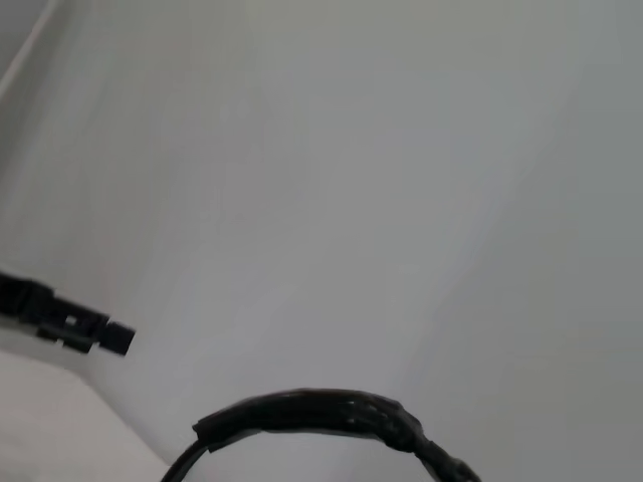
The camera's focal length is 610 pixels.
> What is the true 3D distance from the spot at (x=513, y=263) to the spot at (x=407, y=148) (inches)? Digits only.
7
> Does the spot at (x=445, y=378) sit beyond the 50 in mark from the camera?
no
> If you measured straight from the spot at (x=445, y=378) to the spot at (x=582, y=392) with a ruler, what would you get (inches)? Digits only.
4
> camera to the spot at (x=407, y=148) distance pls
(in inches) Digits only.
25
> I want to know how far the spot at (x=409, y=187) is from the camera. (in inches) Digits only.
24
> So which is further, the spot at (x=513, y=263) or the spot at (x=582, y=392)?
spot at (x=513, y=263)
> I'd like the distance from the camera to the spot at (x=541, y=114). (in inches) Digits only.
22
